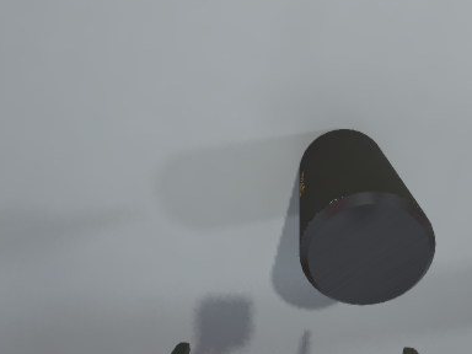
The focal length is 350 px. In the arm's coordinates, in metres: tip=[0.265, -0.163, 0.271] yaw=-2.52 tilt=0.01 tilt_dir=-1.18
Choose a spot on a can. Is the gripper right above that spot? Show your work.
Can: at (359, 223)
Where the gripper would land: (297, 175)
Gap right in the picture ≈ 0.028 m
Gap up in the picture ≈ 0.025 m (measured in the arm's xy plane; from this camera angle, the point appears below the landing spot)
Picture right, in the arm's axes = (cos(yaw), sin(yaw)) = (cos(-2.52), sin(-2.52)) = (-0.813, -0.582)
Picture up, in the arm's axes = (-sin(yaw), cos(yaw)) = (0.582, -0.813)
Move = gap right × picture right + gap up × picture up = 0.028 × (-0.813, -0.582) + 0.025 × (0.582, -0.813) = (-0.008, -0.037) m
Goal = tip + move = (0.265, -0.163) + (-0.008, -0.037) = (0.257, -0.200) m
Length of the move = √((-0.008)² + (-0.037)²) = 0.038 m
Lined up (within 0.02 m)? 0.038 ≥ 0.02, so no
